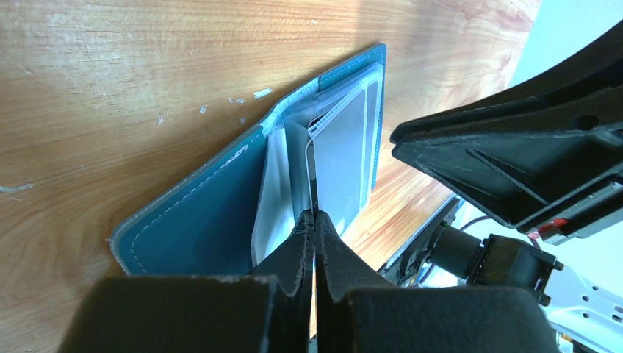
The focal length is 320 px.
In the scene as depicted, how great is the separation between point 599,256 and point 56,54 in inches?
32.60

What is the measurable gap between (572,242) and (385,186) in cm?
59.2

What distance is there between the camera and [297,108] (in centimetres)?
13.1

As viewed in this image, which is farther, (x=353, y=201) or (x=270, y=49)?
(x=353, y=201)

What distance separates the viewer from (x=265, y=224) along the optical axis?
139mm

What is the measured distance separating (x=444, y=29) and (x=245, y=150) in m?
0.201

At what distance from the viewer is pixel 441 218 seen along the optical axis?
0.469m

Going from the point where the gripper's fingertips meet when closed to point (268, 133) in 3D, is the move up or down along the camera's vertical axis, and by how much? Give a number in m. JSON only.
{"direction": "up", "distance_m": 0.036}

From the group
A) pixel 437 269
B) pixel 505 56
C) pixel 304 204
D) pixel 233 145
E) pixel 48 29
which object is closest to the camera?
pixel 48 29

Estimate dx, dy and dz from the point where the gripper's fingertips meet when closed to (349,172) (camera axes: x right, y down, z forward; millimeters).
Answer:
(19, -21, 21)

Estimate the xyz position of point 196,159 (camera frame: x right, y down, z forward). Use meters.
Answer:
(-0.042, -0.007, 0.111)

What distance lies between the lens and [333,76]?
148mm

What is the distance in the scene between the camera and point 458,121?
16.0cm

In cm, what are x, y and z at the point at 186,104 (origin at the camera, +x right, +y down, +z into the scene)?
(-4.1, -2.4, 10.0)

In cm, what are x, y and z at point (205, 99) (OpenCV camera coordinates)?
(-3.7, -2.6, 10.5)

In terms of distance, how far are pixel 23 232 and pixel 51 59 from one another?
4.3cm

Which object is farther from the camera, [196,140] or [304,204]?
[304,204]

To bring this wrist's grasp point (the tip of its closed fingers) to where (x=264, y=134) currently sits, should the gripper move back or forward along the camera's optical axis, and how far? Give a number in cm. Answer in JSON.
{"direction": "back", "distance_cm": 2.6}

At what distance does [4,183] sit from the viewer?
73 millimetres

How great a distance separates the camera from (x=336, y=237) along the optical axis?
0.108 meters

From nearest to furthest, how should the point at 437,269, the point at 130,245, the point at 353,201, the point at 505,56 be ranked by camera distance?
the point at 130,245 → the point at 353,201 → the point at 505,56 → the point at 437,269

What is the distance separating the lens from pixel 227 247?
5.12 inches

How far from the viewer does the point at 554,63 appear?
1.790 ft

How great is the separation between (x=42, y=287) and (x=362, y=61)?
15.4 centimetres

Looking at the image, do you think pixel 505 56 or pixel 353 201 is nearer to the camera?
pixel 353 201

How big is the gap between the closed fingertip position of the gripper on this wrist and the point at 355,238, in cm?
11.6
